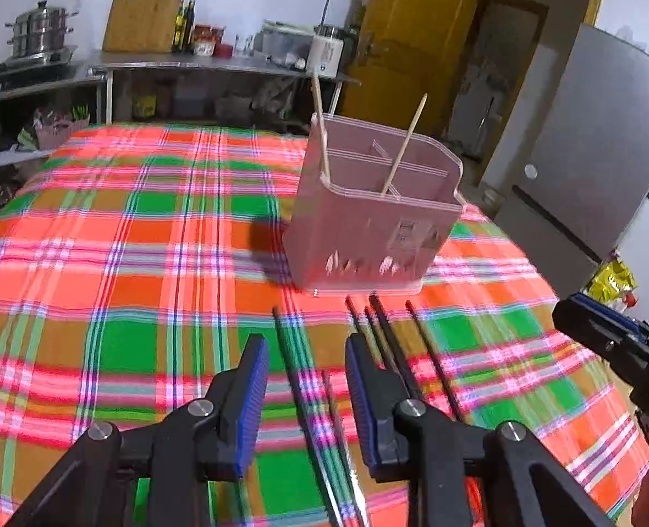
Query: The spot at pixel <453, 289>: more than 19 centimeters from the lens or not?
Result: yes
